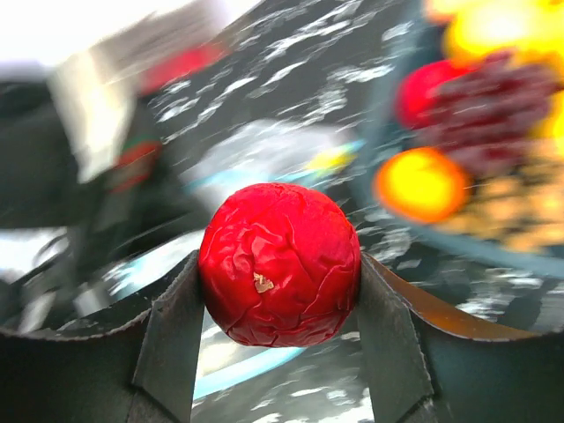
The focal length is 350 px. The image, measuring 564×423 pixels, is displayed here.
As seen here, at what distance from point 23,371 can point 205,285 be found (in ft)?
0.25

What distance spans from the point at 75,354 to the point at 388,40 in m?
0.52

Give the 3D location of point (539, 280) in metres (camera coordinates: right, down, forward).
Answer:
(0.244, 0.063, 0.327)

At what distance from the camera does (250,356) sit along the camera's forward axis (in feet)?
1.21

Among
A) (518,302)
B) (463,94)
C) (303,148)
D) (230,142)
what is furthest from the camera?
(230,142)

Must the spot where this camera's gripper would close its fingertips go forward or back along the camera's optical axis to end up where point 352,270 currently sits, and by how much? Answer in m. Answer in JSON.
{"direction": "back", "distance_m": 0.027}

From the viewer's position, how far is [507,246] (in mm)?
310

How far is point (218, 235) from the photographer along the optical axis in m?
0.12

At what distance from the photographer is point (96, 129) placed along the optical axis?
122 millimetres

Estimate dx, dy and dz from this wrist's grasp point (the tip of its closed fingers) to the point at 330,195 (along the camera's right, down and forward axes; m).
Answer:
(0.055, -0.043, 0.261)

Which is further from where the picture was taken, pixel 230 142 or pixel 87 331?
pixel 230 142

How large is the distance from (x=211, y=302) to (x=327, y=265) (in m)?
0.04

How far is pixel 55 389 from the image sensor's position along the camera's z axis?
0.05 meters

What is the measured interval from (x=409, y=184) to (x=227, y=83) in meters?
0.32

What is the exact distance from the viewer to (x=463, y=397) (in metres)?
0.06

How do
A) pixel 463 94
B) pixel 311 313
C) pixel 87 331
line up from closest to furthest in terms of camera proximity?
pixel 87 331 → pixel 311 313 → pixel 463 94

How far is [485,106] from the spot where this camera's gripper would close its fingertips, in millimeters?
244

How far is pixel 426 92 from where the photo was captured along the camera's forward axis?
0.35 m

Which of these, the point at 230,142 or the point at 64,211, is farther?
the point at 230,142

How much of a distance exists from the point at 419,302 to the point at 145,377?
0.07m

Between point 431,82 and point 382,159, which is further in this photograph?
point 382,159

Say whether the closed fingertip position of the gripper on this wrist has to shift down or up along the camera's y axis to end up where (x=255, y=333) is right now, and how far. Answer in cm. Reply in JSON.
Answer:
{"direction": "down", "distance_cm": 2.1}

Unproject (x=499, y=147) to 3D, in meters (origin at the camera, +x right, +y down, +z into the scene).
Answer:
(0.174, -0.055, 0.279)

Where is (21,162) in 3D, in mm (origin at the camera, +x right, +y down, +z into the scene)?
(-95, -19, 123)

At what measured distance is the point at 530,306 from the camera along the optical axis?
322 mm

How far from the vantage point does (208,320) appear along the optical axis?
1.292 feet

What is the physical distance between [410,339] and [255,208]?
0.07 meters
